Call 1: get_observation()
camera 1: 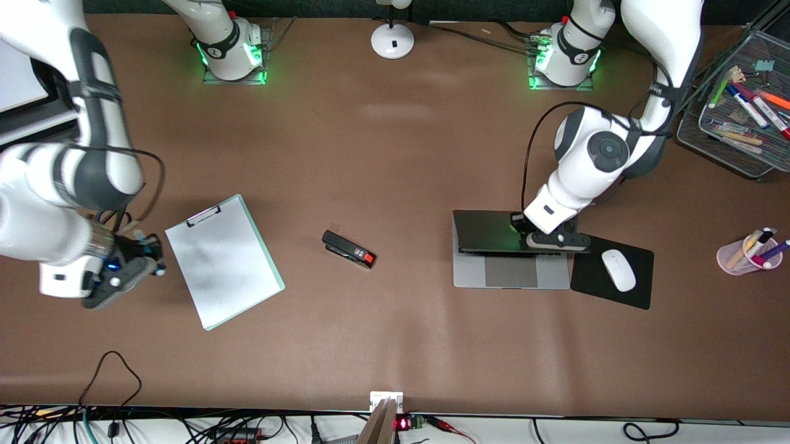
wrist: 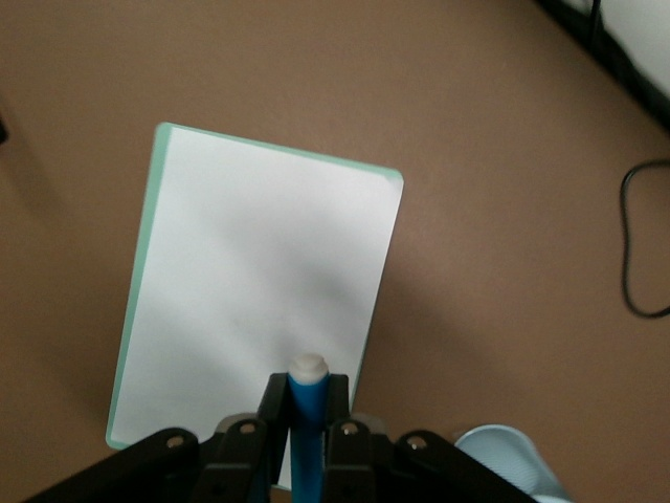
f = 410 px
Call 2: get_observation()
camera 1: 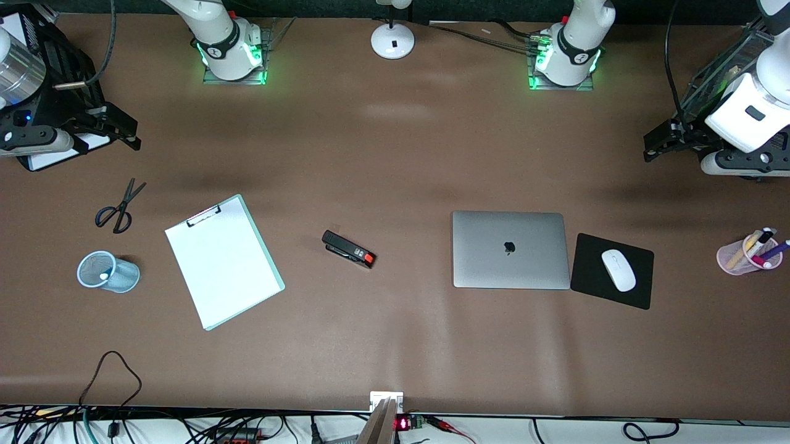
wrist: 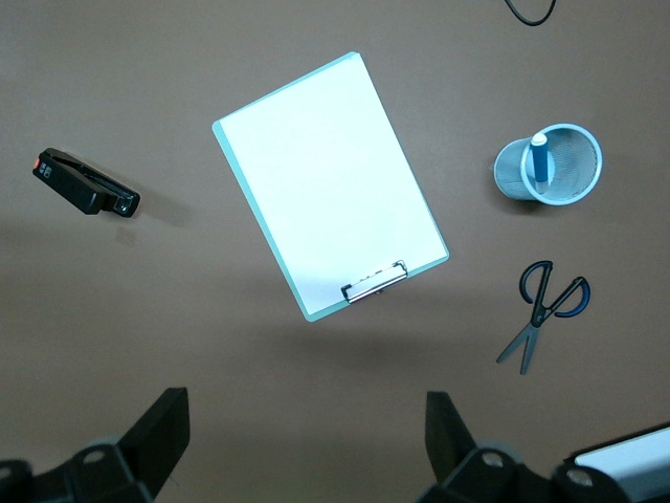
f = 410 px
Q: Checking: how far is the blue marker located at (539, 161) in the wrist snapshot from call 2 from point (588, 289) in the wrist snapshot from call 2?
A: Approx. 211 millimeters
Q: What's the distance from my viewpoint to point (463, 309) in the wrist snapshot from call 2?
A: Approx. 569 millimeters
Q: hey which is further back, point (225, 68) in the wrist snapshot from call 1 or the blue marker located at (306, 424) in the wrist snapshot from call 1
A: Point (225, 68) in the wrist snapshot from call 1
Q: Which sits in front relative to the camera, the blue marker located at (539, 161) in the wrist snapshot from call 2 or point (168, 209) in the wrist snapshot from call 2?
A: The blue marker located at (539, 161) in the wrist snapshot from call 2
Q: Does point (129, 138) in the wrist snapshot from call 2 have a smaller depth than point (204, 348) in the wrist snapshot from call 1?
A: No
